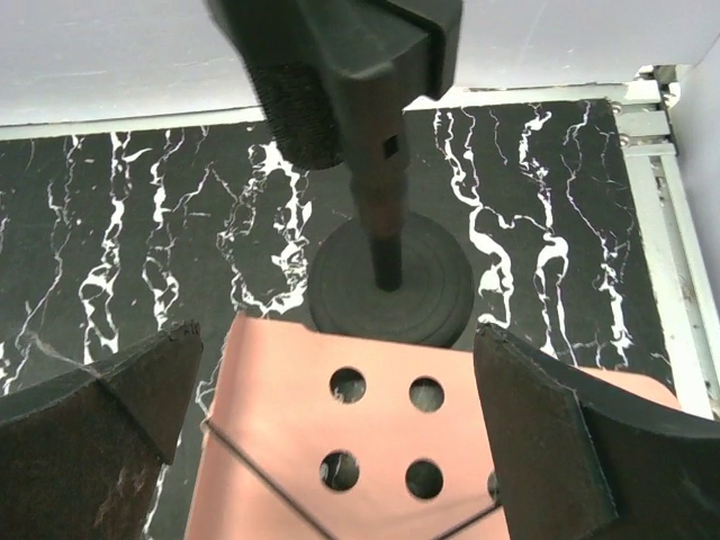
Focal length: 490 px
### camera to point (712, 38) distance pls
34.4 centimeters

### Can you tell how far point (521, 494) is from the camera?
10.6 centimeters

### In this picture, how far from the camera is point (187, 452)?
30.4 centimeters

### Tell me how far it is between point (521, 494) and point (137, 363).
8.9 centimeters

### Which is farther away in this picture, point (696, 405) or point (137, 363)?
point (696, 405)

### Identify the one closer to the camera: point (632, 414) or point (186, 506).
point (632, 414)

